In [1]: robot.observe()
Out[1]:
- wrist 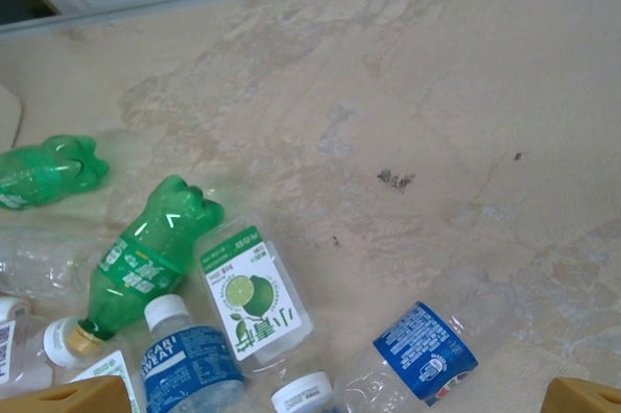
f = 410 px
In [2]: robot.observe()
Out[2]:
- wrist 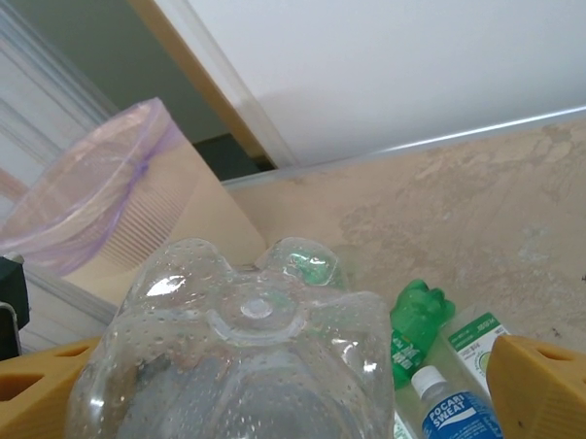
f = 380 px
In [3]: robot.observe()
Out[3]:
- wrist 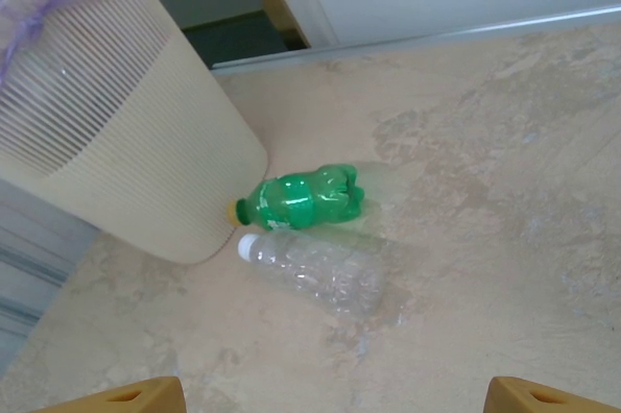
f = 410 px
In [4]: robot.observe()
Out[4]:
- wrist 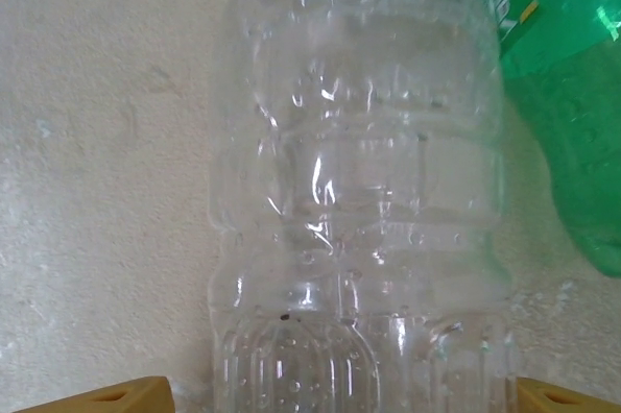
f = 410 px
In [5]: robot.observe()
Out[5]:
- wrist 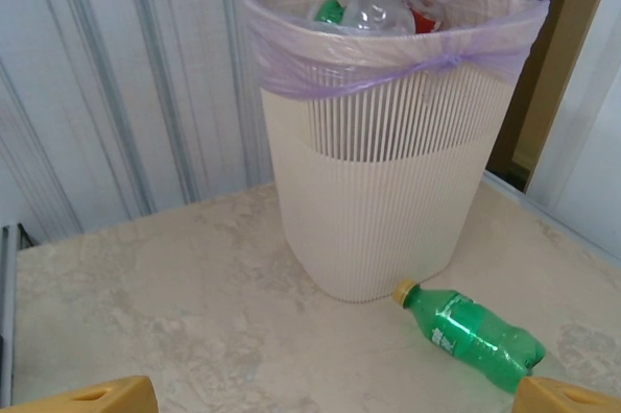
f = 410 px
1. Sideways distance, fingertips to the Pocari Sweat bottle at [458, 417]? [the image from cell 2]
Right 4.9 inches
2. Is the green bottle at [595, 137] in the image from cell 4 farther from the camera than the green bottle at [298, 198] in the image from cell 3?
No
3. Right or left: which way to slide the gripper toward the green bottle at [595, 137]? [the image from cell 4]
Right
